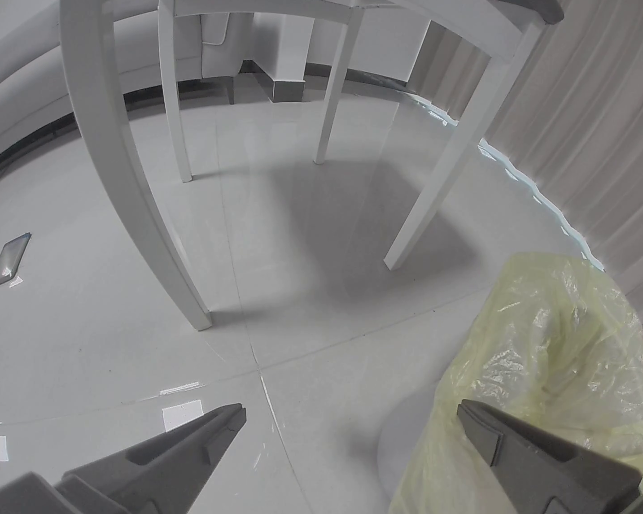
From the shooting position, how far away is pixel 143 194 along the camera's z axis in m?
0.14

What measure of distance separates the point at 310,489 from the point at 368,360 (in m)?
0.19

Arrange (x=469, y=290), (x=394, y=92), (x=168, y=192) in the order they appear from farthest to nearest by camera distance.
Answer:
(x=394, y=92)
(x=168, y=192)
(x=469, y=290)

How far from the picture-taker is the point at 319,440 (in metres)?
0.23

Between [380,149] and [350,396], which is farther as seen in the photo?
[380,149]

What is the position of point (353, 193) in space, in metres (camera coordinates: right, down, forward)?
(0.075, -0.153, 0.555)

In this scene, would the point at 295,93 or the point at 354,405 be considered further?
the point at 295,93

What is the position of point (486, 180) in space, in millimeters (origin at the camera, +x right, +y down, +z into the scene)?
(697, -353, 847)

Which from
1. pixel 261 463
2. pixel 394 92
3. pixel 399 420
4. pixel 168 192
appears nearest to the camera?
pixel 261 463

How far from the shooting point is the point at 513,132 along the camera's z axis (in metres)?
1.04

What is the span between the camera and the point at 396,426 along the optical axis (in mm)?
246

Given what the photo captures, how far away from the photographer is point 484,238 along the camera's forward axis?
1.822ft

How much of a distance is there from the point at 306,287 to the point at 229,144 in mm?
525

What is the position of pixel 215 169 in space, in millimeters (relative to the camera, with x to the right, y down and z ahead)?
(-262, -219, 544)

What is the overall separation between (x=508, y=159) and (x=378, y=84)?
1183 mm

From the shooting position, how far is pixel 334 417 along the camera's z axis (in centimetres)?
25.0

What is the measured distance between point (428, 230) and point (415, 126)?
2.827 feet

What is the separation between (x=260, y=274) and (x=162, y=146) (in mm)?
575

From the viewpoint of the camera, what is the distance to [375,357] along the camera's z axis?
0.31 meters

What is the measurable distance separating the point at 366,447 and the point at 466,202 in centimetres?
73.1

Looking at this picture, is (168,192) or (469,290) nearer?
(469,290)

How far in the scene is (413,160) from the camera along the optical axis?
2.514 ft

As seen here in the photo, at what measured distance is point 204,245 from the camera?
0.39 metres
